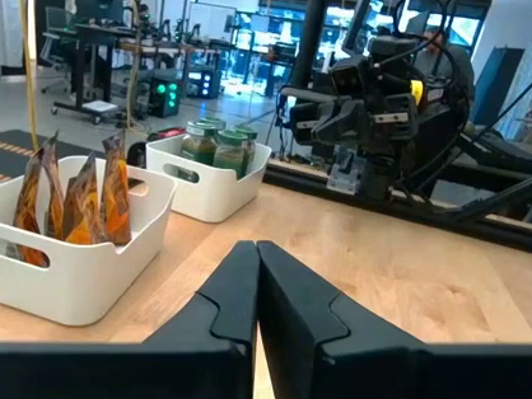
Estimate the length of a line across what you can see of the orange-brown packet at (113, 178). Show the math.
Real size ≈ 11.7 cm
Edges: (112, 137), (117, 244)
Apparent size = √((117 - 112)² + (244 - 137)²) = 107 px
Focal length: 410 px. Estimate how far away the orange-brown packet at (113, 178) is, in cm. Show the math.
Depth = focal length · real size / apparent size = 410 · 11.7 / 107 = 44.8 cm
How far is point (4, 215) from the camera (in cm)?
38.1
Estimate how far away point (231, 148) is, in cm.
59.9
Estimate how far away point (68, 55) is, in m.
4.734
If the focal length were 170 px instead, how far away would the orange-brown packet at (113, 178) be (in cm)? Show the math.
Depth = focal length · real size / apparent size = 170 · 11.7 / 107 = 18.6 cm
